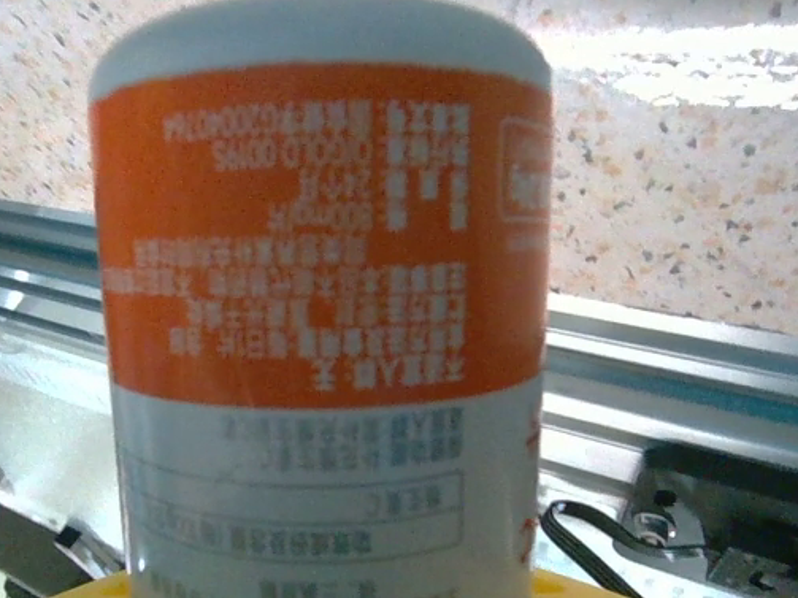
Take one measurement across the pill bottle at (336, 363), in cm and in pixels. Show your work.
Physical size ≈ 4.2 cm
Edge pixels: (110, 363), (541, 363)
Size in the image = 541 − 110 = 431 px
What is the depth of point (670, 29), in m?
0.114
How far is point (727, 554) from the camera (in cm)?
21.8
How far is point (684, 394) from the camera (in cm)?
18.7
